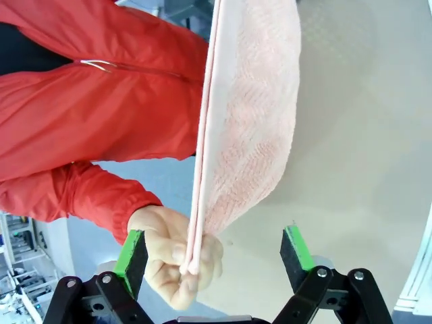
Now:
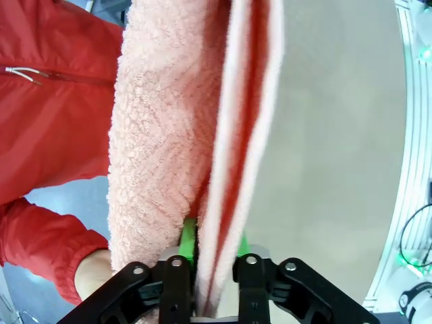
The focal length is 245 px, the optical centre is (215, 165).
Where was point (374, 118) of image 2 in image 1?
[409, 109]
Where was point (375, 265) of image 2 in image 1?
[412, 260]
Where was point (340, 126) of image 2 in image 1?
[376, 118]
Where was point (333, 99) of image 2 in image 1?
[368, 93]
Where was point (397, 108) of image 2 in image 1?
out of view
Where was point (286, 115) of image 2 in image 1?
[325, 110]
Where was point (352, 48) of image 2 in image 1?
[384, 42]
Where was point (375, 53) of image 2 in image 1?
[407, 45]
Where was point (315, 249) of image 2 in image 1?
[354, 238]
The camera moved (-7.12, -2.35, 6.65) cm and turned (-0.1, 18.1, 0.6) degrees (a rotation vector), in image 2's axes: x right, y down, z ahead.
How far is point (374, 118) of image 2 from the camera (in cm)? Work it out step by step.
In image 1: (409, 109)
Lens distortion: too large to triangulate
Depth by eye ≈ 45.3 cm
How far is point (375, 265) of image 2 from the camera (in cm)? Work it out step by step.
In image 1: (412, 260)
Lens distortion: too large to triangulate
Depth by eye ≈ 47.4 cm
